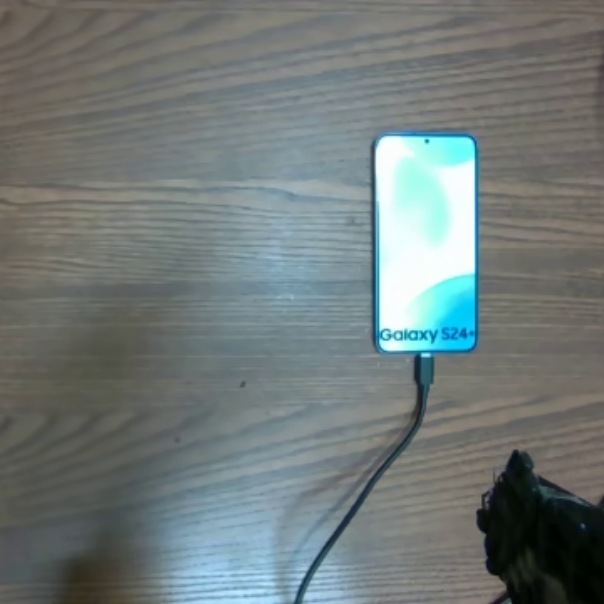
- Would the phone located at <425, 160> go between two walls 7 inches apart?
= yes
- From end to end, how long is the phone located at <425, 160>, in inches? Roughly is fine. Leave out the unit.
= 6
